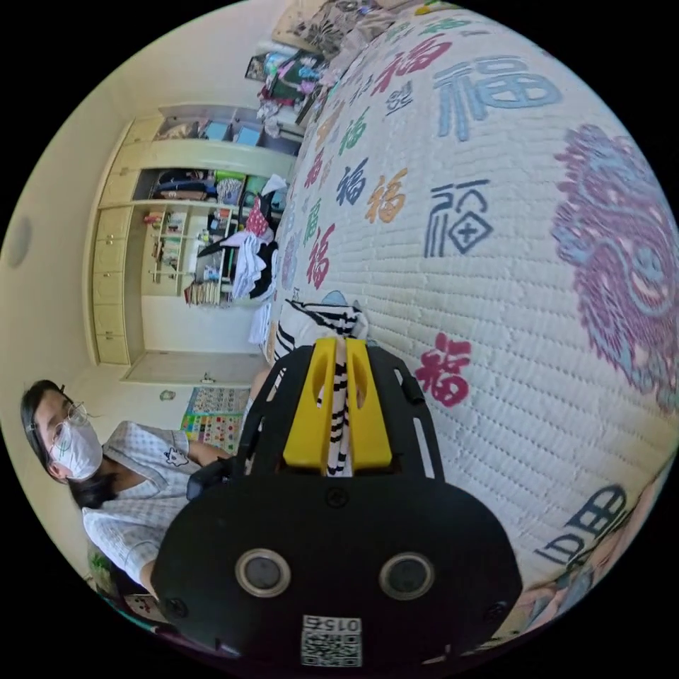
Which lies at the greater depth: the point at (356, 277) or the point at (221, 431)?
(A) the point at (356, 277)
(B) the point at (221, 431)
(B)
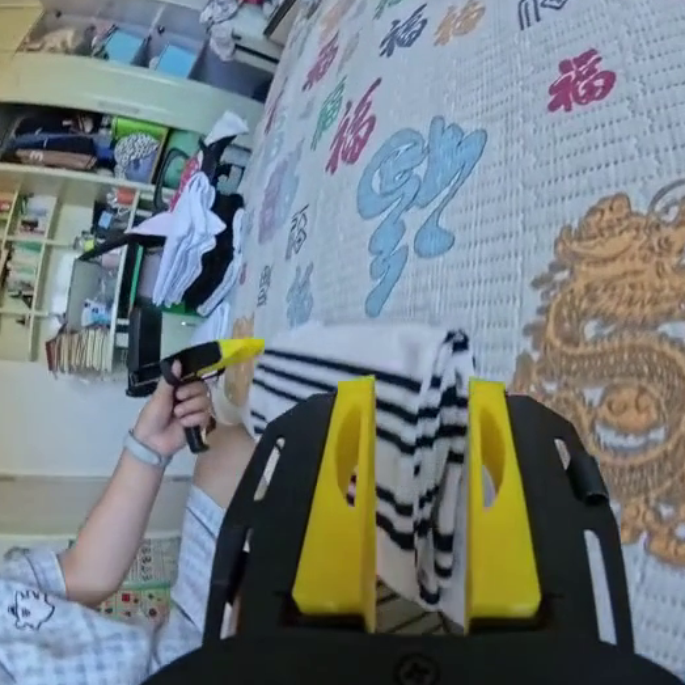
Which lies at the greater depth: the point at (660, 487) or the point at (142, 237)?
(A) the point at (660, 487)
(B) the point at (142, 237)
(B)
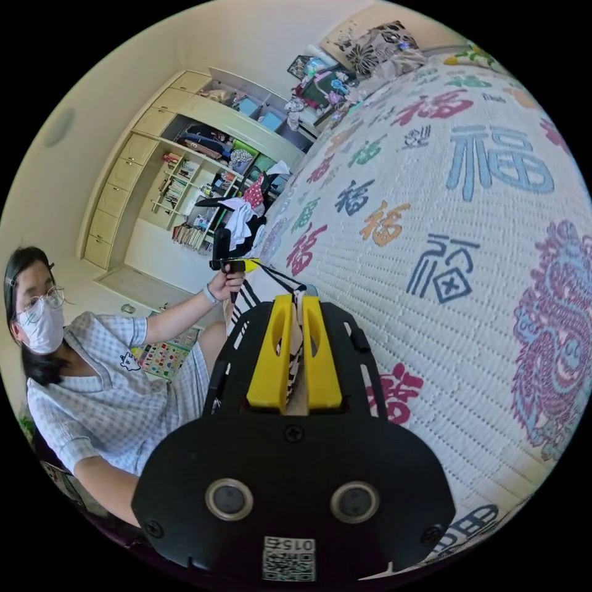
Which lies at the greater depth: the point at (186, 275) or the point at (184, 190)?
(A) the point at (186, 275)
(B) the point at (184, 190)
(A)
